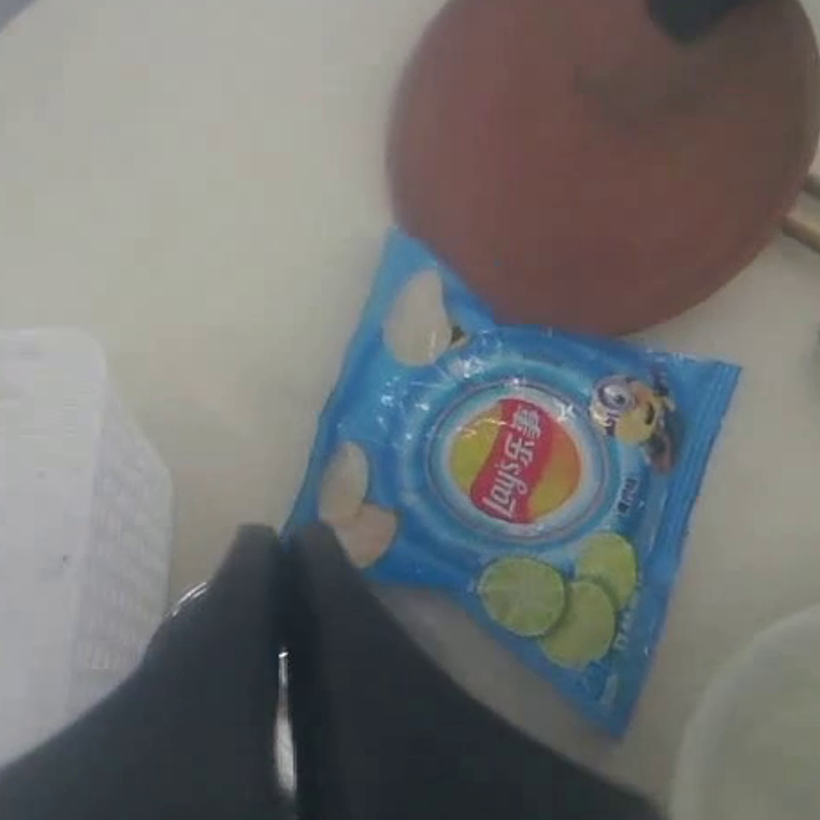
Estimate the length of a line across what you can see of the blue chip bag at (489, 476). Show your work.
True size: about 12.5 cm
Opposite edges: (324, 411), (680, 552)
Size in pixels = sqrt((680 - 324)^2 + (552 - 411)^2) = 383 px
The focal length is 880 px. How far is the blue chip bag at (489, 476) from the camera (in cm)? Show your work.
Distance from the camera = focal length * true size / size in pixels = 880 * 12.5 / 383 = 28.7 cm
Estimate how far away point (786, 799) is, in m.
0.250
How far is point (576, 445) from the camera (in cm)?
29.5
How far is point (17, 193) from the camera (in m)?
0.425
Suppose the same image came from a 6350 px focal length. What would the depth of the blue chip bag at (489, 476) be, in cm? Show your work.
Distance from the camera = focal length * true size / size in pixels = 6350 * 12.5 / 383 = 207.2 cm
